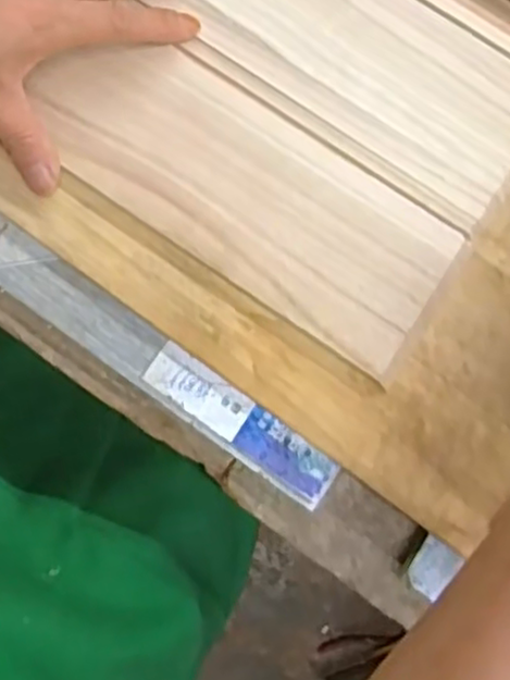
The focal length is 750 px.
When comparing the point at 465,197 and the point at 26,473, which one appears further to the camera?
the point at 26,473

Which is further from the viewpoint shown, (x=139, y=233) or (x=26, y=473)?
(x=26, y=473)

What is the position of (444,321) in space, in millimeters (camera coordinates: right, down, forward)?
(91, -11, 387)

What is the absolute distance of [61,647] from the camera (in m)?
0.367

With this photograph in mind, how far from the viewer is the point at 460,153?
1.277 feet

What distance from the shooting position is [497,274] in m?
0.392

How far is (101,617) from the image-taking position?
15.11 inches

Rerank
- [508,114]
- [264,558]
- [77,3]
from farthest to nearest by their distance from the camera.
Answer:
[264,558]
[508,114]
[77,3]

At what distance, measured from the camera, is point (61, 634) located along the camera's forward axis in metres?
0.369

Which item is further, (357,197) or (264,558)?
(264,558)

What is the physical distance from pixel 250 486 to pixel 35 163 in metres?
0.189

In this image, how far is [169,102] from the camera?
1.210 ft

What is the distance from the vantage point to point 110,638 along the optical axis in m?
0.381

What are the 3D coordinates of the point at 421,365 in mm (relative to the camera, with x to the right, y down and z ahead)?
(79, 11, 381)

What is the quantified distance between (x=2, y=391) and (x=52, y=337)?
4.52 inches

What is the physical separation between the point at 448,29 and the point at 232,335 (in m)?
0.200

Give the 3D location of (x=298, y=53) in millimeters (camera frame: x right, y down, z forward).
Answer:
(22, -149, 382)

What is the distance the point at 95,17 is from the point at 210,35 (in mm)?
66

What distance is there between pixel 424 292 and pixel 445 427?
0.214ft

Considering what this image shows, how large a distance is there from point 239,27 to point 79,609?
30.5 cm

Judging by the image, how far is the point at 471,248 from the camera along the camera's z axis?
0.392m

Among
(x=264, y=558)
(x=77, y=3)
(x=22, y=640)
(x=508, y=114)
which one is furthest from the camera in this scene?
(x=264, y=558)

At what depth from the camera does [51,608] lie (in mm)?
375
